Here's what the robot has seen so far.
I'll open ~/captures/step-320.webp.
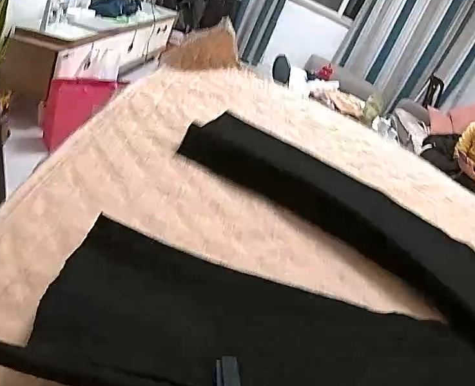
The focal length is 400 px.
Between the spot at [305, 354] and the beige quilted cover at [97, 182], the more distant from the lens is the beige quilted cover at [97, 182].
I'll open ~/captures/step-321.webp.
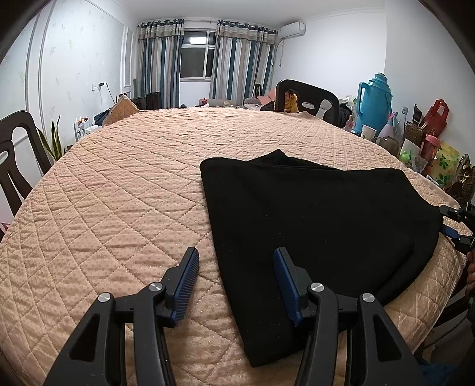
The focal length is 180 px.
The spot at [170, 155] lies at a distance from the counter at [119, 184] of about 96 mm.
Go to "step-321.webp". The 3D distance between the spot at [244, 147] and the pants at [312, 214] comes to 187 mm.
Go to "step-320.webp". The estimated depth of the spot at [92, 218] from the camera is 243 mm.
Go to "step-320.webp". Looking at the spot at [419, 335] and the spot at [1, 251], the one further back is the spot at [419, 335].
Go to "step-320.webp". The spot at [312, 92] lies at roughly 1818 mm from the camera.
